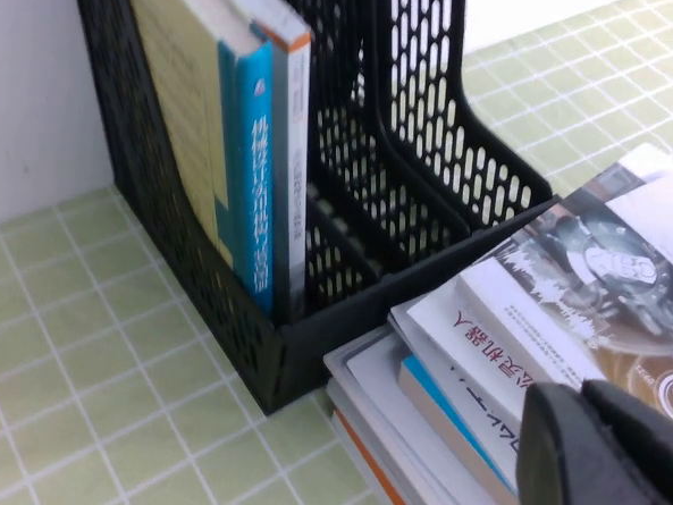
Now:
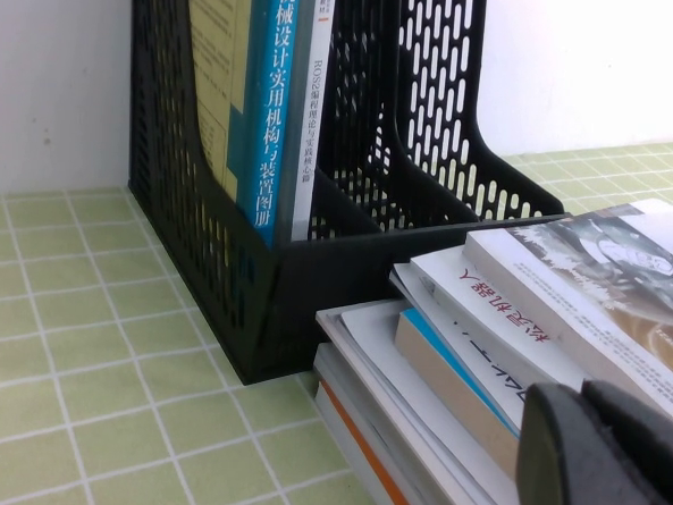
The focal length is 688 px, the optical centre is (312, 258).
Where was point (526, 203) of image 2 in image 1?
[514, 176]
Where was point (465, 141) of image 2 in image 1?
[452, 101]
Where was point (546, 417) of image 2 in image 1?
on the gripper
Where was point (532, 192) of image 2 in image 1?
[521, 168]
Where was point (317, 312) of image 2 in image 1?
[324, 356]
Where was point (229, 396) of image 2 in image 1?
[255, 433]
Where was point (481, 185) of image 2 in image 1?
[470, 149]
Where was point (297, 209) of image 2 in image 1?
[292, 260]
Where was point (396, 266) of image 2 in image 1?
[393, 310]
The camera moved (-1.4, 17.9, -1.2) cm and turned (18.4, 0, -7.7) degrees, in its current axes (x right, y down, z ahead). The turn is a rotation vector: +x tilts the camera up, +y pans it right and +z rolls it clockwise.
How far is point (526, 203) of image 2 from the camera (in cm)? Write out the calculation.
Match in image 1: (514, 176)
Lens distortion: small
With the camera's turn undone = (514, 176) rotated by (-18.4, 0, 7.7) degrees = (512, 427)
Parallax in y = 427 - 203 = 224 px
Pixels from centre = 427 - 258 = 169 px
Depth = (focal length * move down - pixels from centre * move ahead) / parallax = (688 * 17.9 - 169 * (-1.2)) / 224 = (12315.2 - (-202.8)) / 224 = 12518 / 224 = 55.9 cm
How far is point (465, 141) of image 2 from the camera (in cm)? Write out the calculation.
Match in image 1: (452, 101)
Lens distortion: small
With the camera's turn undone = (452, 101) rotated by (-18.4, 0, 7.7) degrees = (454, 344)
Parallax in y = 344 - 141 = 203 px
Pixels from centre = 344 - 258 = 86 px
Depth = (focal length * move down - pixels from centre * move ahead) / parallax = (688 * 17.9 - 86 * (-1.2)) / 203 = (12315.2 - (-103.2)) / 203 = 12418.4 / 203 = 61.2 cm
